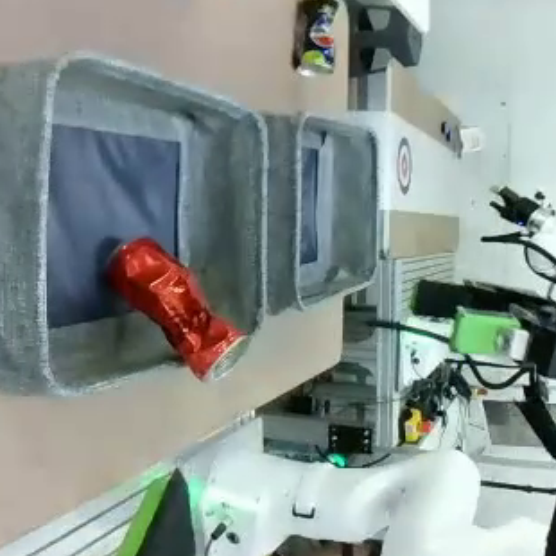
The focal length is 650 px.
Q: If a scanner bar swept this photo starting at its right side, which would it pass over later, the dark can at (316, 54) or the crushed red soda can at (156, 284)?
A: the crushed red soda can
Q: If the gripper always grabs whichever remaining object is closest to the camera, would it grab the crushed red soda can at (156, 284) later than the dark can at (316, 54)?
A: no
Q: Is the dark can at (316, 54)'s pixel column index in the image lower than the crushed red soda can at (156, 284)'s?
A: no
